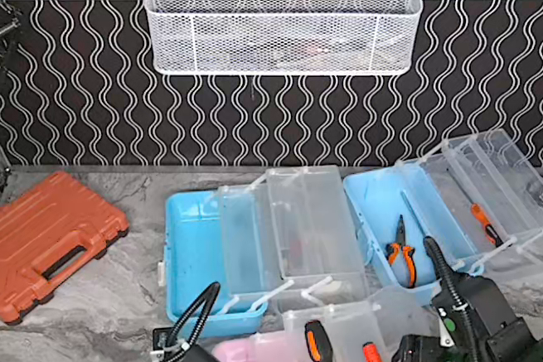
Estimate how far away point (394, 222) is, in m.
1.134
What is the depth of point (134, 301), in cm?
104.1
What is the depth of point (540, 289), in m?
1.057
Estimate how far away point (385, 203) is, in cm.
115.8
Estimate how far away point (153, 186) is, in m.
1.209
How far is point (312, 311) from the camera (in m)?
0.856
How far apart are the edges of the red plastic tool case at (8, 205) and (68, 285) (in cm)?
18.8
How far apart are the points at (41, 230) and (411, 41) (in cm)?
67.8
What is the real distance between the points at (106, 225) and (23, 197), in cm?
17.6
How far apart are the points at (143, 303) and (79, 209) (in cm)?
21.8
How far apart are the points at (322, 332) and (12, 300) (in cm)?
50.3
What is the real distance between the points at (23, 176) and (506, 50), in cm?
93.3
